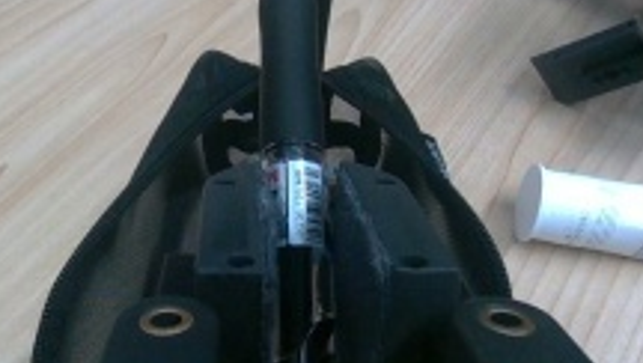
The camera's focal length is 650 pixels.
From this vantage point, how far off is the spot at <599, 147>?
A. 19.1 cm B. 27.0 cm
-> B
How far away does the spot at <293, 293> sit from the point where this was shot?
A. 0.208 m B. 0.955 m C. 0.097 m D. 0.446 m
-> C
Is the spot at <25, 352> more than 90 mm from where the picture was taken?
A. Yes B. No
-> A
